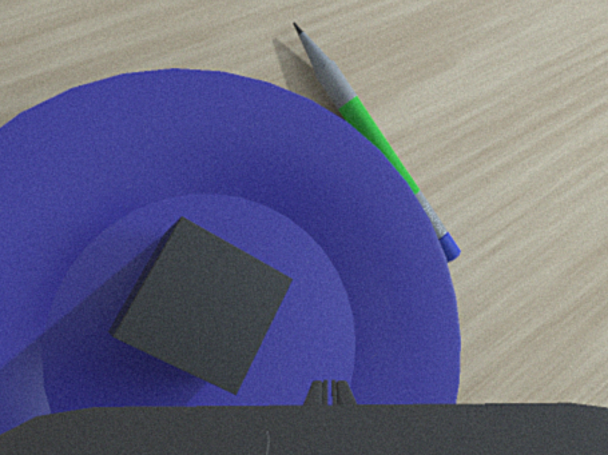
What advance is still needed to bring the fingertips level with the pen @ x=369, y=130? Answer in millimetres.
around 131mm

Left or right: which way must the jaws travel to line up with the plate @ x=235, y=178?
left

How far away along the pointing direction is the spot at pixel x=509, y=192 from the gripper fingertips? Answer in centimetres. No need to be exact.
around 17cm

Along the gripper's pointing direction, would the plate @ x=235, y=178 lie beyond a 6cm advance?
yes

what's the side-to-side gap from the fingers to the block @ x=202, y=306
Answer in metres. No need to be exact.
0.04m left

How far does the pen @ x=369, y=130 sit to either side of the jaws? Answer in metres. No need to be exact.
0.02m right

